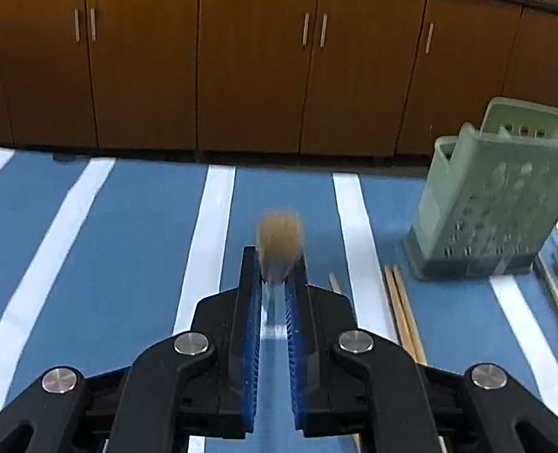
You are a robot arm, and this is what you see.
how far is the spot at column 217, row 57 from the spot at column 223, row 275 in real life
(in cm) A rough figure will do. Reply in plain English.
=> The distance separating the spot at column 223, row 275 and the spot at column 217, row 57 is roughly 113 centimetres.
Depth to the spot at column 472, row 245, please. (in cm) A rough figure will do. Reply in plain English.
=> Measured from the camera, the spot at column 472, row 245 is 33 centimetres away.
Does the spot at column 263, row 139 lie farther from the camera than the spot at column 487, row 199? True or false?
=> True.
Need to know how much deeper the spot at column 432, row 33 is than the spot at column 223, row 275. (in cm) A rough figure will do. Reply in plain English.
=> The depth of the spot at column 432, row 33 minus the depth of the spot at column 223, row 275 comes out to 96 centimetres.
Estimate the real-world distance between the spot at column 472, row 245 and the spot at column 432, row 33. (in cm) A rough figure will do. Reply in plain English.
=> A straight line from the spot at column 472, row 245 to the spot at column 432, row 33 would be 123 centimetres long.
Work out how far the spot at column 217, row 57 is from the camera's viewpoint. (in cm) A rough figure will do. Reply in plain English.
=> The camera is separated from the spot at column 217, row 57 by 129 centimetres.
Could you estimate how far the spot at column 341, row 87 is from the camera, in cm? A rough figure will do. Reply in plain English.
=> The estimated depth of the spot at column 341, row 87 from the camera is 140 centimetres.
